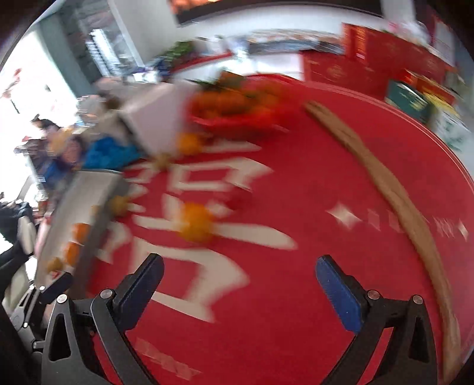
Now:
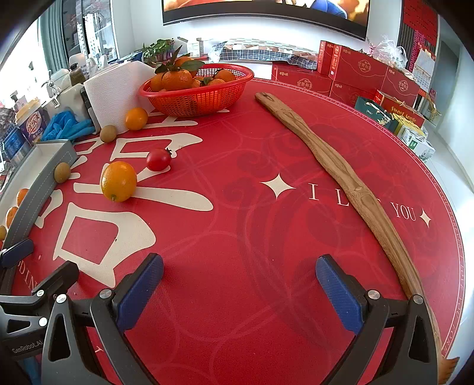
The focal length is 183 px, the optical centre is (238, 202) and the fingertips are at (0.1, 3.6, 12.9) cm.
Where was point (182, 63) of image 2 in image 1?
[223, 81]
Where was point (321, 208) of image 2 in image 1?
[380, 235]
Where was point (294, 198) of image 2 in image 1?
[358, 226]
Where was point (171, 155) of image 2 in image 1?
[239, 186]
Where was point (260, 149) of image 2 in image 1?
[321, 172]
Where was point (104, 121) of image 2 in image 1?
[154, 148]
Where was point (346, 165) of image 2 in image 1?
[396, 184]
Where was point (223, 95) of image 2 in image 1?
[280, 117]
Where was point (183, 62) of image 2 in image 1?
[224, 79]
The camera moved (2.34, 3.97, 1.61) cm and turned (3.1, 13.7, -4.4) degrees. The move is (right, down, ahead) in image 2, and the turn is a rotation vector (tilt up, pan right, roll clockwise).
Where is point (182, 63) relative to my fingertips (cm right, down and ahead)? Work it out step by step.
In image 1: (223, 81)
Lens distortion: too large to triangulate
Estimated depth: about 19.3 cm
Right of the camera: about -7.9 cm
Down from the camera: about -19.4 cm
Offset = (right, down, depth) - fingertips = (-7.9, -19.4, 19.3) - (0.1, 3.6, 12.9) = (-8.0, -23.0, 6.4) cm
If I closed now, would that point be between the fingertips? no
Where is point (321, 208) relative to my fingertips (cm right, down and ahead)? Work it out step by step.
In image 1: (380, 235)
Lens distortion: too large to triangulate
Estimated depth: about 13.7 cm
Right of the camera: about 6.7 cm
Down from the camera: about 0.5 cm
Offset = (right, down, depth) - fingertips = (6.7, 0.5, 13.7) - (0.1, 3.6, 12.9) = (6.6, -3.1, 0.8) cm
If I closed now, would that point be between the fingertips? no
